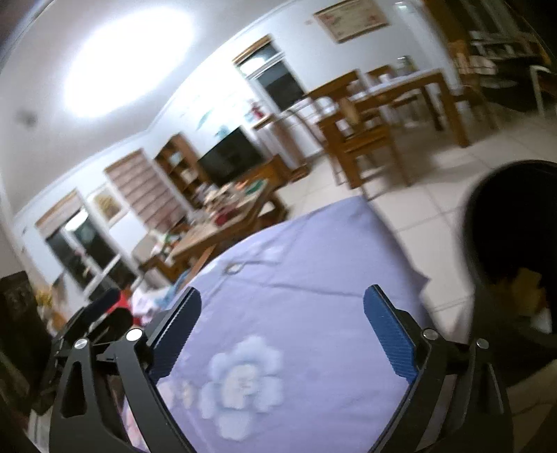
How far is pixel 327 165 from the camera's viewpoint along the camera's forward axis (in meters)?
3.016

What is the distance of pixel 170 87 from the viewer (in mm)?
2875

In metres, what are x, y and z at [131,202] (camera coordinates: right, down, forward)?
(-2.732, -0.565, 3.247)

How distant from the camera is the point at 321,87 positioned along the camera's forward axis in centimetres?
120.1

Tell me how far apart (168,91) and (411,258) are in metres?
4.387

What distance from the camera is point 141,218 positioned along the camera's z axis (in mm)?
3353

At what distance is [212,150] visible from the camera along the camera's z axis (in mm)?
3526

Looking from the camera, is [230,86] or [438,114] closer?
[438,114]

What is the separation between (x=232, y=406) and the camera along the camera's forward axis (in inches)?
7.54

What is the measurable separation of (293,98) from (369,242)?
139.60 inches

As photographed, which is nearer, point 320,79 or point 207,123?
point 320,79

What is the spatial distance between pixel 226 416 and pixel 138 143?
4961 millimetres

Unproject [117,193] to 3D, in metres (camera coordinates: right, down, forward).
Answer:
(-2.955, -0.729, 3.047)

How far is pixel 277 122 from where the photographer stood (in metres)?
3.053

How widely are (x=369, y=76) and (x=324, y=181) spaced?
73.64 inches

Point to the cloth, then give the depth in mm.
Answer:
(296,286), 313 mm

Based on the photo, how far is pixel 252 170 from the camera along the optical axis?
3.436m

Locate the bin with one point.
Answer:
(515, 251)

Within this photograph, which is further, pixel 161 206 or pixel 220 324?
pixel 161 206
